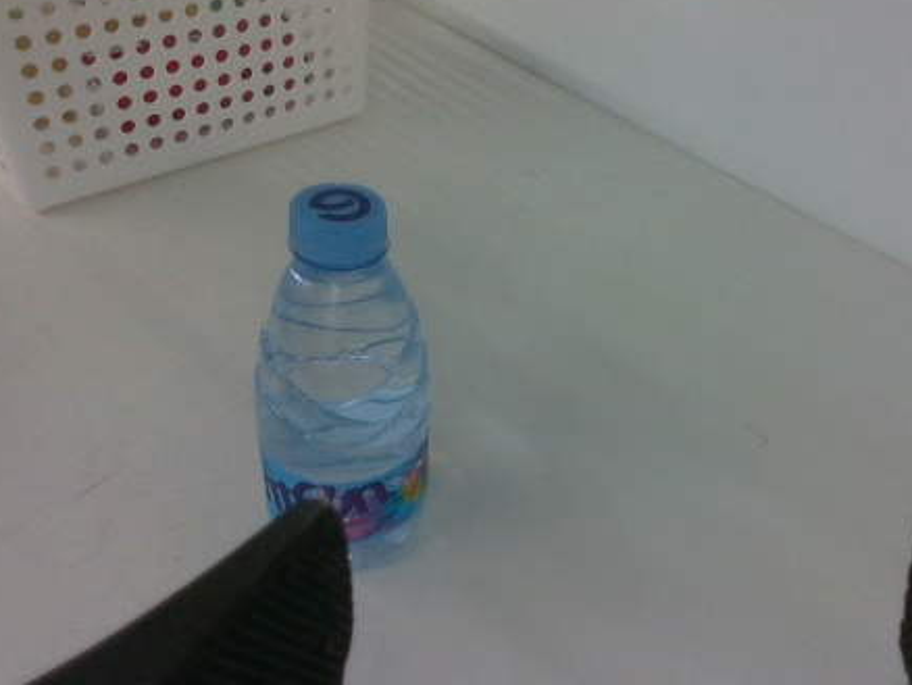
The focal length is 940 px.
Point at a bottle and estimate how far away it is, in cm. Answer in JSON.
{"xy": [346, 377], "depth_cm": 31.9}
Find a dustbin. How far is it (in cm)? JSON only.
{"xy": [169, 51], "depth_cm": 55.3}
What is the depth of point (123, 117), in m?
0.556
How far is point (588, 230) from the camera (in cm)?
62.6
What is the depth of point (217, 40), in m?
0.574
